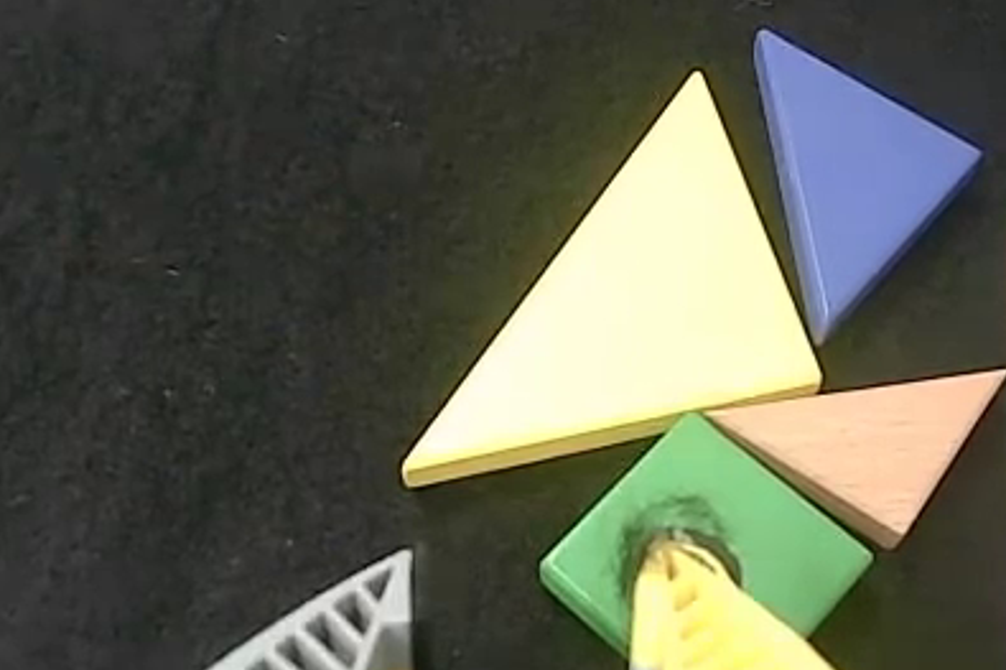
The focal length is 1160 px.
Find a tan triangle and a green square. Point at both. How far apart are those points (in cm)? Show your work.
Tan triangle: pixel (872, 449), depth ~ 17.7 cm
Green square: pixel (752, 513), depth ~ 17.0 cm
Difference across the image ~ 2.2 cm
Depth difference = 17.7 - 17.0 = 0.7 cm
Distance = sqrt(difference across the image**2 + depth difference**2) = sqrt(2.2**2 + 0.7**2) = 2.3 cm
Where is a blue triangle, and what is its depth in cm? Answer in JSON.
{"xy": [854, 169], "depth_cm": 20.0}
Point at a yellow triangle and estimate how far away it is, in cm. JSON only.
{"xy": [635, 309], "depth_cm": 18.9}
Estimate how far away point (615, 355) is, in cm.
18.5
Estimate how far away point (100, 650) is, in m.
0.176
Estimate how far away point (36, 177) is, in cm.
21.7
